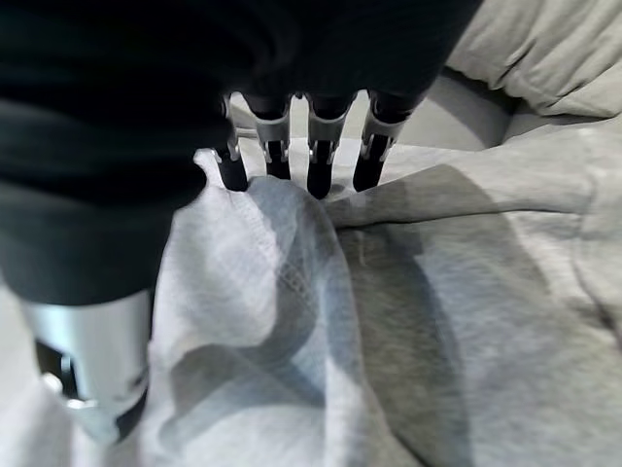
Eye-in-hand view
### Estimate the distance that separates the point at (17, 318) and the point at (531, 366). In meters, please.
0.192 m or so.

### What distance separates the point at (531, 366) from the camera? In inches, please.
The camera is 3.6 in from the point at (531, 366).

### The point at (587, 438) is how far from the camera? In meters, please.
0.076 m or so.

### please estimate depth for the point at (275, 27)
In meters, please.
It's about 0.054 m away.

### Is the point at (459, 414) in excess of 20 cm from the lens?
nope

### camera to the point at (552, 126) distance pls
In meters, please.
It's about 0.320 m away.

